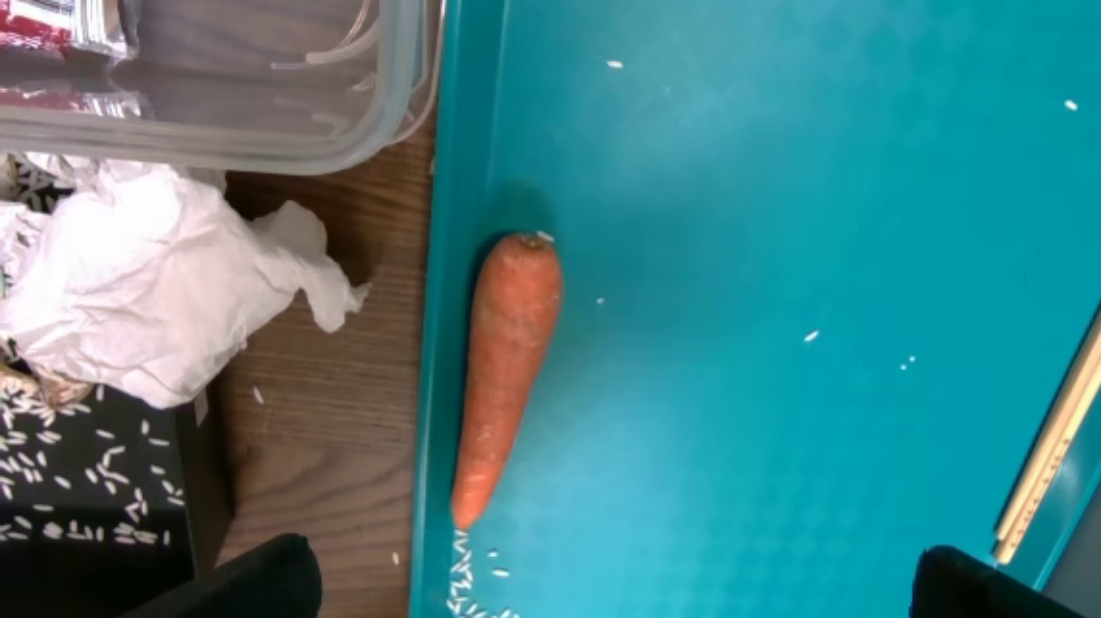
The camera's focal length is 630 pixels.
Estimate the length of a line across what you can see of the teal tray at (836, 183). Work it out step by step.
True size ~ 27.3 cm
Opposite edges: (423, 343), (1076, 346)
Apparent size = sqrt((1076 - 423)**2 + (346 - 343)**2) = 653 px
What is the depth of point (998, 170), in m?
0.23
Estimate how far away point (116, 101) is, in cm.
17.3
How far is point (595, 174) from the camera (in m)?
0.22
